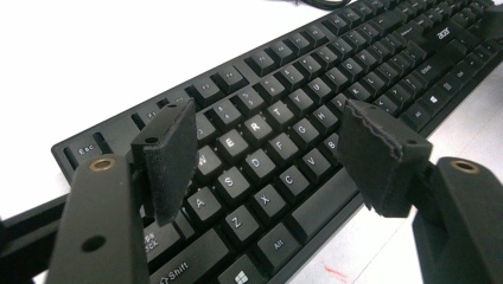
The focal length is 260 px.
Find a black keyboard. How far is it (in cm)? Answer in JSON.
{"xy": [393, 53], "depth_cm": 21.5}
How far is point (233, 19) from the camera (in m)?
0.23
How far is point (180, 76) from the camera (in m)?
0.19
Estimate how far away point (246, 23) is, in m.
0.23
